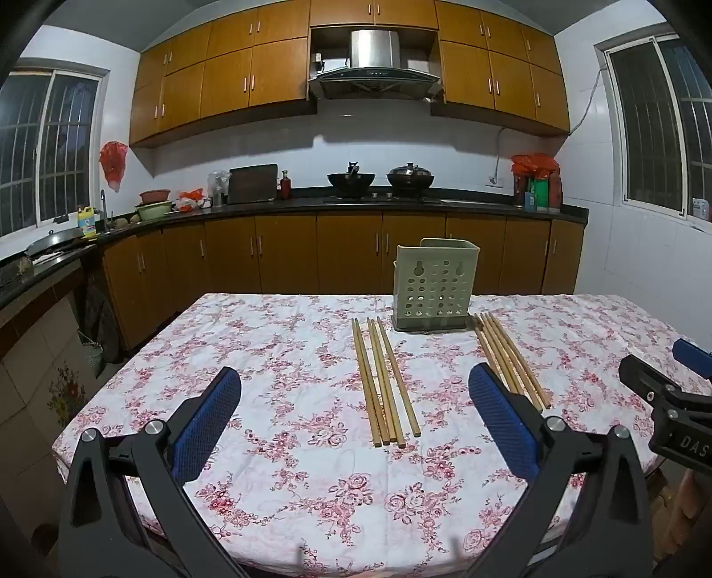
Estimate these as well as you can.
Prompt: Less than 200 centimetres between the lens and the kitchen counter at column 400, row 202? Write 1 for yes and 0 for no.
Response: 1

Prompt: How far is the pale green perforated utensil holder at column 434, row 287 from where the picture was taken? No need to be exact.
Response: 43 centimetres

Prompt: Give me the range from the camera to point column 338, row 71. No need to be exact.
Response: 132 centimetres

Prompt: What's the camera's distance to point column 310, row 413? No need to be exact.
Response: 28 centimetres

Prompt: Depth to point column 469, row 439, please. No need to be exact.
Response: 23 centimetres

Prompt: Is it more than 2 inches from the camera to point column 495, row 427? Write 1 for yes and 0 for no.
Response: 1

